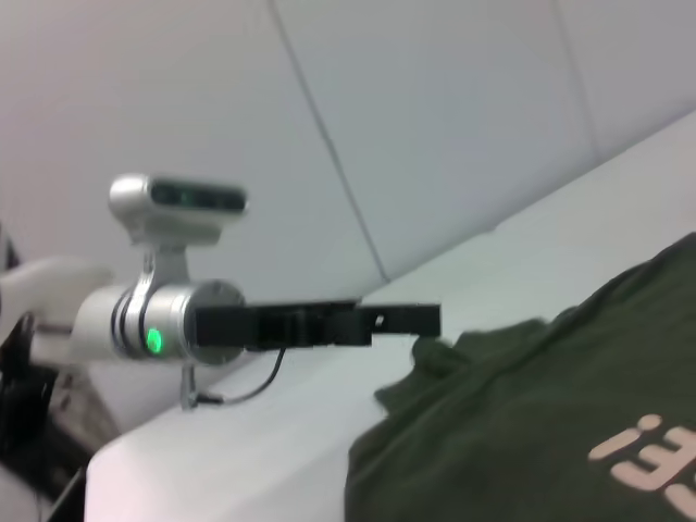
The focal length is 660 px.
Does the gap between the lens and pixel (564, 72) exceed 200 cm?
Options: No | Yes
No

Depth of pixel (680, 481) from the viewer?
Options: 153 cm | 76 cm | 38 cm | 19 cm
38 cm

What's the camera depth reading for pixel (307, 241)?
Options: 169 cm | 90 cm | 48 cm
90 cm

What's the distance to pixel (409, 449) from the camera position?
Options: 26 cm | 103 cm | 51 cm
51 cm

what is distance of pixel (474, 59) to the camera
Options: 197 cm | 92 cm | 135 cm
92 cm

